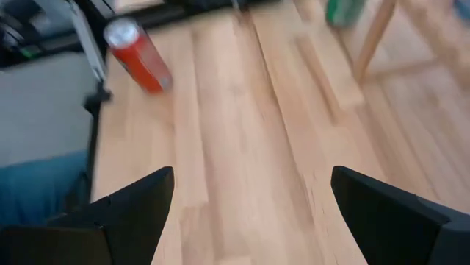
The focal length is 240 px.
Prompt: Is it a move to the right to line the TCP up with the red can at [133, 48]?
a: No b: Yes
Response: a

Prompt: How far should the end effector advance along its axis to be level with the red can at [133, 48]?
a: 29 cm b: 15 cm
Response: a

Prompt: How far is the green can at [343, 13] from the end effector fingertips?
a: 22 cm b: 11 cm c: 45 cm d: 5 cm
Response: c

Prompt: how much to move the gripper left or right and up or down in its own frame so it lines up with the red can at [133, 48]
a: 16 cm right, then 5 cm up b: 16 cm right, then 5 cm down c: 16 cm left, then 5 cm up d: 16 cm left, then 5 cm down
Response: c

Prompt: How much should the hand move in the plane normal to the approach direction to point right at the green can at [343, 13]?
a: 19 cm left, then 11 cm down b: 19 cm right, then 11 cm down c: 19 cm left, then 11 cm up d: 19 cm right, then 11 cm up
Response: d

